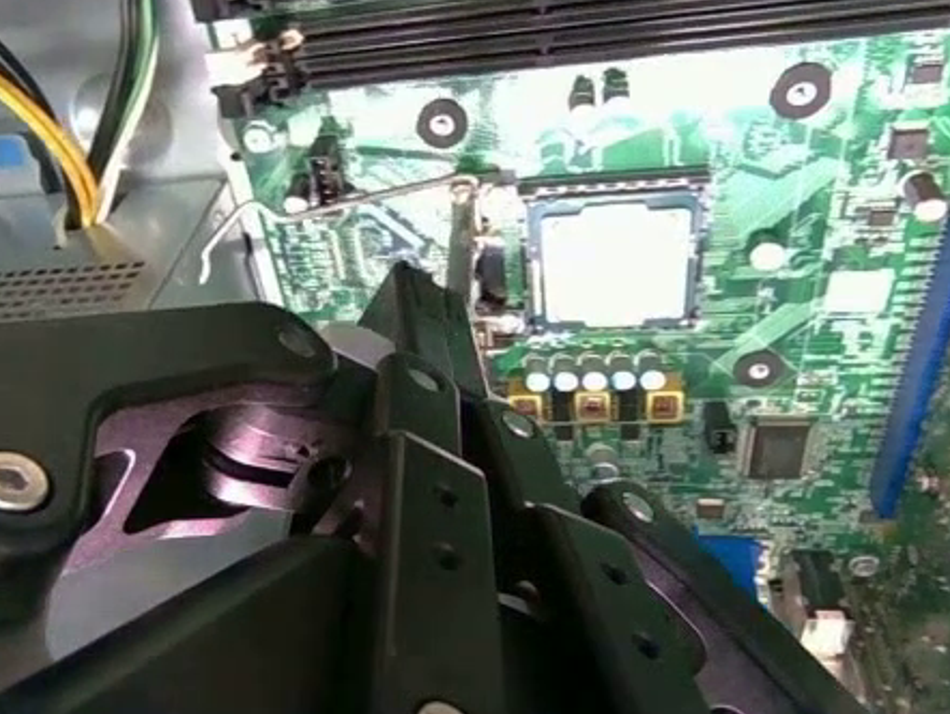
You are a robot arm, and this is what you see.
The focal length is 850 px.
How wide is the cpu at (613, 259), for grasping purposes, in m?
0.039 m
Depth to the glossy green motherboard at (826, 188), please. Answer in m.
0.188 m
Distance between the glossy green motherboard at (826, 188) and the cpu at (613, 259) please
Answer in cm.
4.8 cm
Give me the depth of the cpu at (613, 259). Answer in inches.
8.0 in
